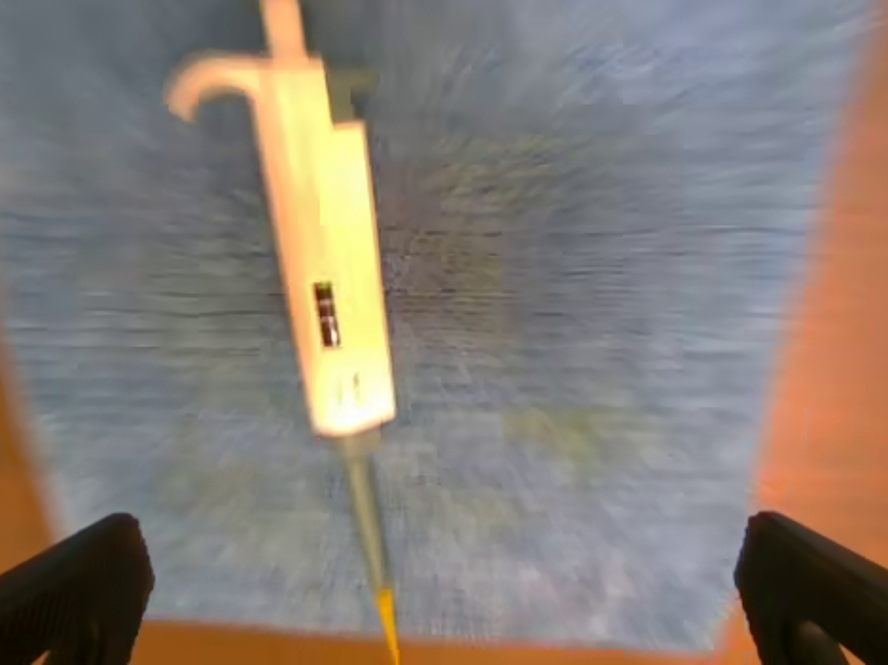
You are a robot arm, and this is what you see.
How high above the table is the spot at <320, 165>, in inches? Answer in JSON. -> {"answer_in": 1.0}
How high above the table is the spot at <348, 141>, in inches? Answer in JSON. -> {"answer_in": 0.9}
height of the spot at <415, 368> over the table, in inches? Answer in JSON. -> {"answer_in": 0.0}
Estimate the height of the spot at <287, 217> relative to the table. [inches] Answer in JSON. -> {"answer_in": 1.0}
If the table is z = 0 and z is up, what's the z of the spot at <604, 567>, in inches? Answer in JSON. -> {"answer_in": 0.0}
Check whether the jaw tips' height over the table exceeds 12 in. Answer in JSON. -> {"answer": false}
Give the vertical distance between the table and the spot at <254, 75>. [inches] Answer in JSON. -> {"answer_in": 0.9}
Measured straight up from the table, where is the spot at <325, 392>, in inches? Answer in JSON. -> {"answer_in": 1.0}
